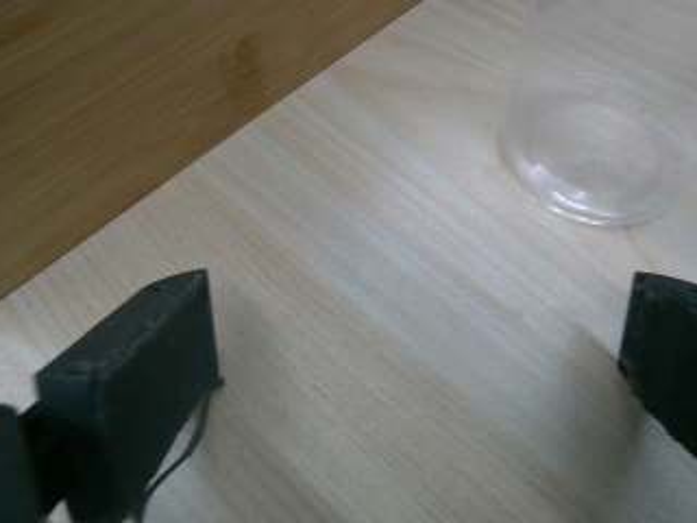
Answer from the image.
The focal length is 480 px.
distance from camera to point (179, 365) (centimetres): 7.3
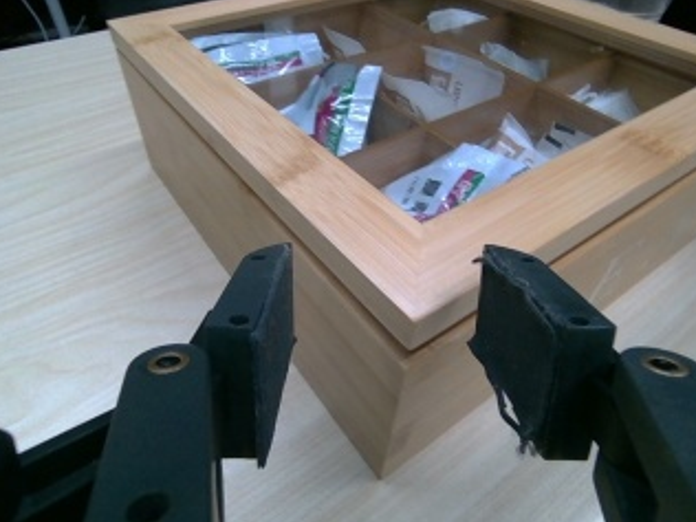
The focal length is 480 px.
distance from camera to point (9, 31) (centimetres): 184.7
